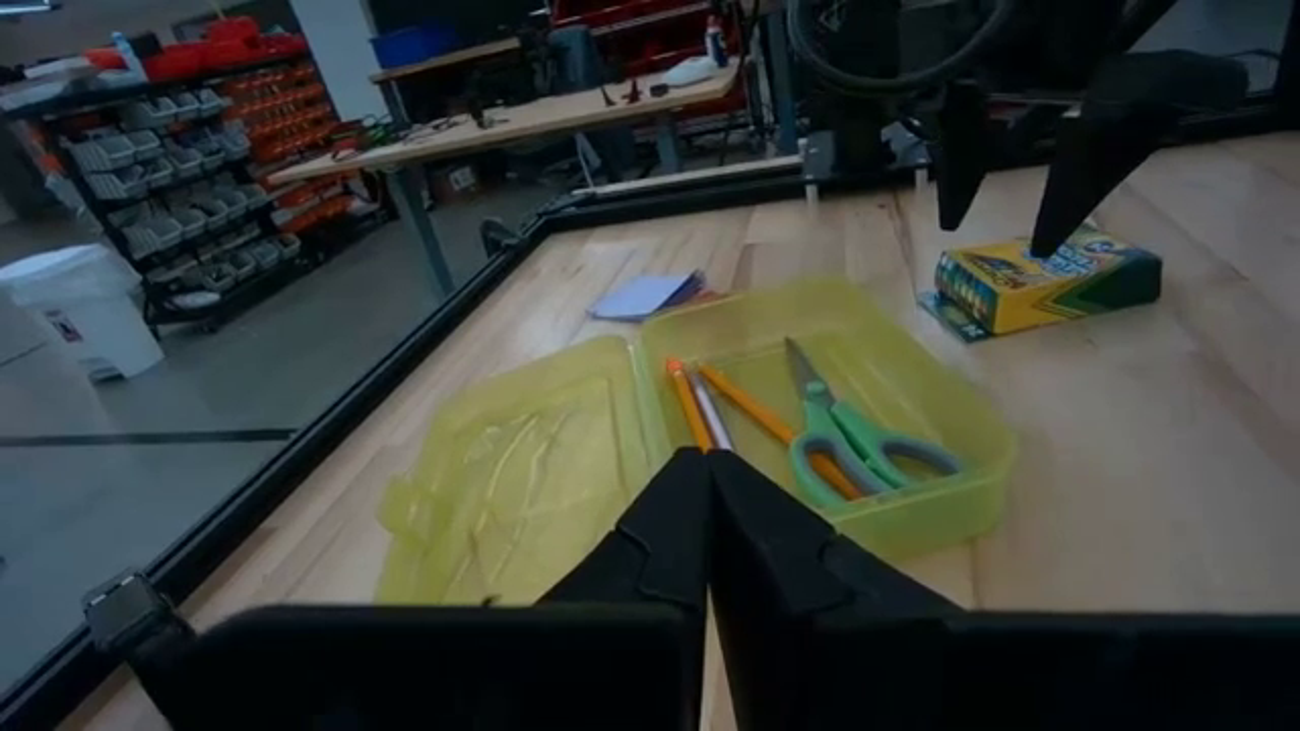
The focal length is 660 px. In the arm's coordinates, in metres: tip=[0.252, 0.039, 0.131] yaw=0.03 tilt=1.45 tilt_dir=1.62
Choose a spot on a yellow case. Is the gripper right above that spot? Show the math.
Yellow case: at (935, 392)
Where the gripper would land: below the image
Gap right in the image: about 0.108 m
Gap up in the image: about 0.196 m
Image right, in the arm's axes = (cos(yaw), sin(yaw)) = (cos(0.03), sin(0.03)) = (1.000, 0.030)
Image up, in the arm's axes = (-sin(yaw), cos(yaw)) = (-0.030, 1.000)
Move = gap right * image right + gap up * image up = 0.108 * (1.000, 0.030) + 0.196 * (-0.030, 1.000) = (0.102, 0.199) m
Target = tip + move = (0.252, 0.039) + (0.102, 0.199) = (0.354, 0.238) m
Distance to move = sqrt(0.102^2 + 0.199^2) = 0.224 m
Lined up (within 0.02 m)? 0.224 >= 0.02, so no
